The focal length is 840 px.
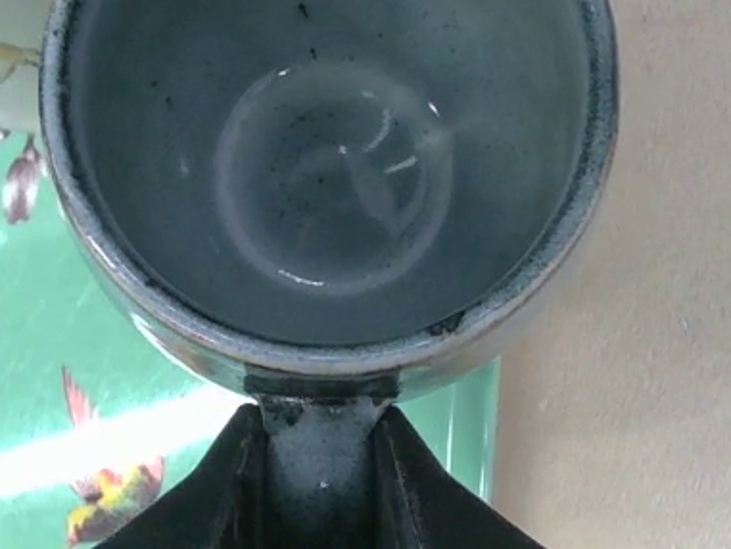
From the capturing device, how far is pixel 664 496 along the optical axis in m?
0.21

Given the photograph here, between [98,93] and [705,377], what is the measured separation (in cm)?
16.3

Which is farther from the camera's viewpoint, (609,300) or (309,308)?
(609,300)

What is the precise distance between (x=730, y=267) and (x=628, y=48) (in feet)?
0.20

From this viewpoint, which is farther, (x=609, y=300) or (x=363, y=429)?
(x=609, y=300)

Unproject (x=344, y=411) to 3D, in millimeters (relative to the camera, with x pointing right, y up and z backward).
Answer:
(-3, -20, -120)

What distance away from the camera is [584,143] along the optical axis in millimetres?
105

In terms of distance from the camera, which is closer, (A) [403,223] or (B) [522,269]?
(B) [522,269]

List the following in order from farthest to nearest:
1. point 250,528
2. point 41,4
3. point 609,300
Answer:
point 609,300 → point 41,4 → point 250,528

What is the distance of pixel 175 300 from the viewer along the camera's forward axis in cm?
10.3

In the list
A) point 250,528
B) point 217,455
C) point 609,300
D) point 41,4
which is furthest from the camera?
point 609,300

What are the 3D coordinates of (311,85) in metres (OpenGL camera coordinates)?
(-0.008, 0.028, -0.127)

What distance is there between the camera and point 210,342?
0.10 metres

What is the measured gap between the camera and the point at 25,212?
243 mm

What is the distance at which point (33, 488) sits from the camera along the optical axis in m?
0.24

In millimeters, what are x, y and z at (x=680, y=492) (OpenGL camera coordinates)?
(79, -55, -210)

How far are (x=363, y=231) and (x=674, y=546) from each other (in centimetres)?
13.7

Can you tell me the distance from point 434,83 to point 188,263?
0.145 ft

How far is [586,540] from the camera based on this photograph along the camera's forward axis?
0.703ft

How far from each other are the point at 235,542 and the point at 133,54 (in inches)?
2.59

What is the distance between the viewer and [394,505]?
0.318 feet

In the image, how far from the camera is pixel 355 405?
4.74 inches

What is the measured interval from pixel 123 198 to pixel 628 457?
0.502 ft
